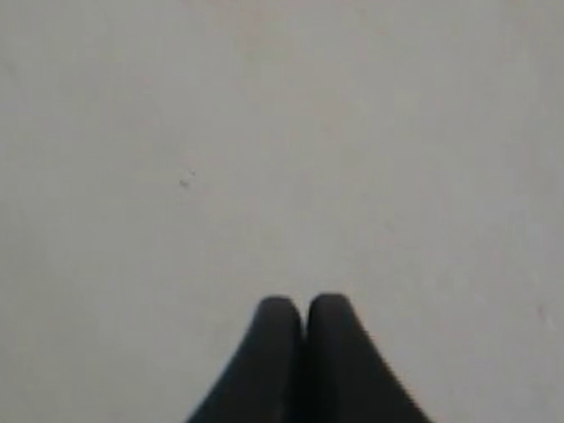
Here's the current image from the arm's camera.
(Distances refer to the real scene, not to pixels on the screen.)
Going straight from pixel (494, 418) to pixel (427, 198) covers 3.2 in.
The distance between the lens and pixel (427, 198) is 11.2 in.
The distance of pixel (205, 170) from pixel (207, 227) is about 0.7 in.
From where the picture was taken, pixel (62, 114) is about 10.4 in away.
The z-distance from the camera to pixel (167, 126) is 10.6 in.
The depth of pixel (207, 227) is 10.8 in.
